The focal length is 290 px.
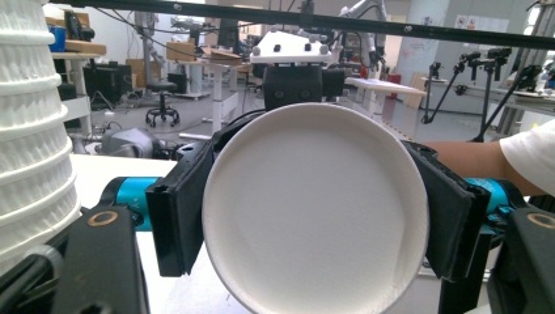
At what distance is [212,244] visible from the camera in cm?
8.0

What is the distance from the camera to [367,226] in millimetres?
82

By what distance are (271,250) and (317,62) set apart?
14.0 cm

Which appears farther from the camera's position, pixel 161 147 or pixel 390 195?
pixel 161 147

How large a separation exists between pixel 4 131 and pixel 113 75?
3695 millimetres

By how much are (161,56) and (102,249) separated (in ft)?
13.64

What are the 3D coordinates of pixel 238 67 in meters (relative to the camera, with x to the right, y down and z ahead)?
(-0.338, -0.782, 2.479)

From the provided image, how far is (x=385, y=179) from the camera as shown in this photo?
0.273ft

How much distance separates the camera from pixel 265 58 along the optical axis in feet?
0.60

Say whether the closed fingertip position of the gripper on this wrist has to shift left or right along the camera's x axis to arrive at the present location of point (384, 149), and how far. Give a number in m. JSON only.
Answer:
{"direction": "right", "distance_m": 0.022}

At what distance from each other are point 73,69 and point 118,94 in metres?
1.09

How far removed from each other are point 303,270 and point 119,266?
4.8 centimetres

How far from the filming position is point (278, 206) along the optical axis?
84mm

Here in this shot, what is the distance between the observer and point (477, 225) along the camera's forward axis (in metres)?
0.07

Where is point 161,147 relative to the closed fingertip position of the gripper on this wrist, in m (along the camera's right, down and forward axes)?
(-0.819, -0.075, 1.868)

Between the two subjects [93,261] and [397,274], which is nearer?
[93,261]

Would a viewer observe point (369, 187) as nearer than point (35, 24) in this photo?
Yes

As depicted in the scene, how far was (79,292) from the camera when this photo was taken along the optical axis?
0.155ft

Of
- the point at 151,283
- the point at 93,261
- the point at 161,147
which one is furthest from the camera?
the point at 161,147

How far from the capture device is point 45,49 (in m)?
0.11

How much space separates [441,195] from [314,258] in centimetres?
3.8

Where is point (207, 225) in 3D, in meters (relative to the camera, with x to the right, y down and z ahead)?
(-0.020, 0.020, 0.081)

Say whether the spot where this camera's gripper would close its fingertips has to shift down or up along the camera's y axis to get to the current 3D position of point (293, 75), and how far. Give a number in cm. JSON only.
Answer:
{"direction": "up", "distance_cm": 6.2}

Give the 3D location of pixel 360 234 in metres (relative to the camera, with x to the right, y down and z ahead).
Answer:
(0.024, 0.022, 0.082)

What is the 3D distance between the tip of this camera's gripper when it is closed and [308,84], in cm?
9.7

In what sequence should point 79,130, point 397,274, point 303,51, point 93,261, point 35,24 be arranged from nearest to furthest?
point 93,261 < point 397,274 < point 35,24 < point 303,51 < point 79,130

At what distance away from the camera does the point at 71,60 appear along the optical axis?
223.8 cm
